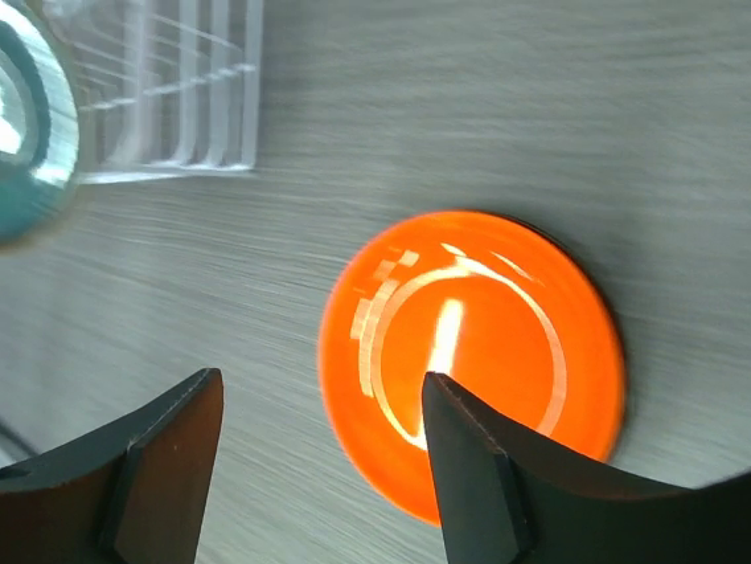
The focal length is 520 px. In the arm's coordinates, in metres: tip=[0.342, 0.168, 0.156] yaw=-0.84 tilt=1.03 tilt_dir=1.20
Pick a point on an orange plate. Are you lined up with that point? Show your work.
Orange plate: at (467, 297)
Spot straight below the gripper: (482, 354)
Error right in the picture: about -0.007 m
Error up in the picture: about 0.028 m
Picture right, in the arm's axes = (cos(yaw), sin(yaw)) = (cos(-0.84), sin(-0.84)) = (0.667, -0.745)
Picture up, in the arm's axes = (-sin(yaw), cos(yaw)) = (0.745, 0.667)
Move = error right * picture right + error up * picture up = -0.007 * (0.667, -0.745) + 0.028 * (0.745, 0.667) = (0.016, 0.024) m
Goal = tip + move = (0.342, 0.168) + (0.016, 0.024) = (0.358, 0.192) m
Distance to move = sqrt(0.016^2 + 0.024^2) = 0.029 m
Lined up (within 0.02 m)? 0.029 >= 0.02, so no
